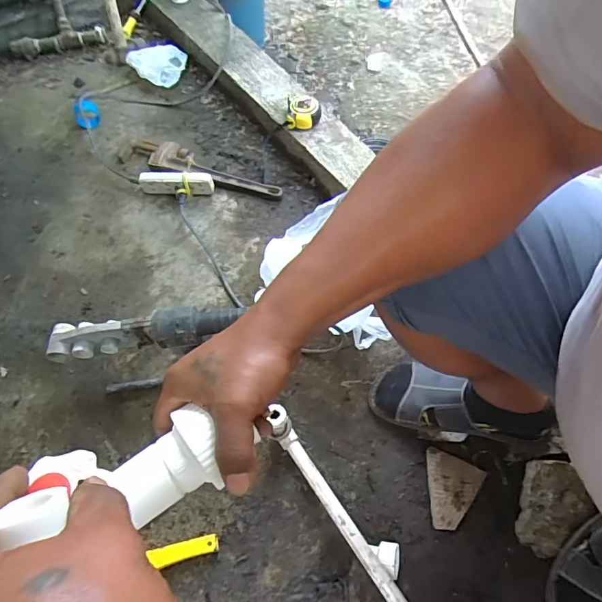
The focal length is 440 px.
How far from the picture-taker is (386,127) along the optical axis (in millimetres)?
1391

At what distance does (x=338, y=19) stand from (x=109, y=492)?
1.75 m

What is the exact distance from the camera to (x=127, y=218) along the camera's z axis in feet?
2.82

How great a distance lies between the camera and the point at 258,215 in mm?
874

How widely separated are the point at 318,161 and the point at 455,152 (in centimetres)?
63.6

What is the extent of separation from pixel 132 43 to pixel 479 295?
106.6 cm

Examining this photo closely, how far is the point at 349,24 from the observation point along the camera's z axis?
1.56 meters

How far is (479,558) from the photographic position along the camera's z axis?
1.942 ft

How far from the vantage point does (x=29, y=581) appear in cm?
14.8

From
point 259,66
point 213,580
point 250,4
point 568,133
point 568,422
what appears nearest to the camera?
point 568,133

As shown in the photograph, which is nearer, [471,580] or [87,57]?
[471,580]

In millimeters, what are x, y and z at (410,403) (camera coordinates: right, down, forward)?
(167, 156, 654)

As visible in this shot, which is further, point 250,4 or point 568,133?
point 250,4

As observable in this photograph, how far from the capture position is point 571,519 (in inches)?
23.27

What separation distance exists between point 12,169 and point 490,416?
1010 millimetres

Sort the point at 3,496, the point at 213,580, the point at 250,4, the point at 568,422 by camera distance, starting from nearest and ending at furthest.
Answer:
the point at 3,496, the point at 568,422, the point at 213,580, the point at 250,4

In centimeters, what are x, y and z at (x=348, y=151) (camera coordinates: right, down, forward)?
(9.4, -29.2, 87.1)

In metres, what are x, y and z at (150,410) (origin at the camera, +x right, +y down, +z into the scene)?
(-0.237, 0.174, 0.686)

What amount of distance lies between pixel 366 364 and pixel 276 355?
46.2 centimetres

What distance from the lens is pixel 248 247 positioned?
2.751ft

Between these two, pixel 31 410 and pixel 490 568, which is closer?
pixel 490 568

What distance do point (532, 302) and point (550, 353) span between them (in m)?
0.05

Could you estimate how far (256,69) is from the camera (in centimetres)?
97.7
